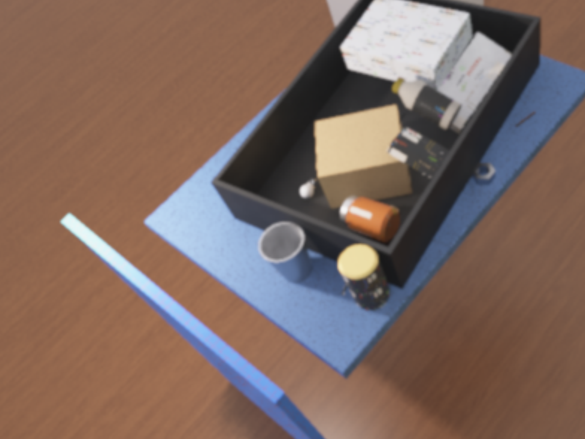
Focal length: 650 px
**Question:** In three-dimensional space, how far apart are the bottle at (427, 102) and the box at (418, 151)?
**Answer:** Approx. 0.4 feet.

**Question:** Looking at this photo, what's the depth of the bottle at (427, 102)?
**Answer:** Approx. 4.0 feet.

**Question:** Tell me the distance from the viewpoint to the surface at (500, 233).
**Answer:** Approx. 6.4 feet.

**Question:** Guess how far the surface at (406, 61) is from the lens.
**Answer:** Approx. 4.2 feet.

**Question:** So how far is the surface at (426, 48) from the surface at (227, 182)?
**Answer:** Approx. 1.5 feet.

**Question:** I wonder if the surface at (426, 48) is further away from the camera than the surface at (123, 220). (Y/N)
**Answer:** N.

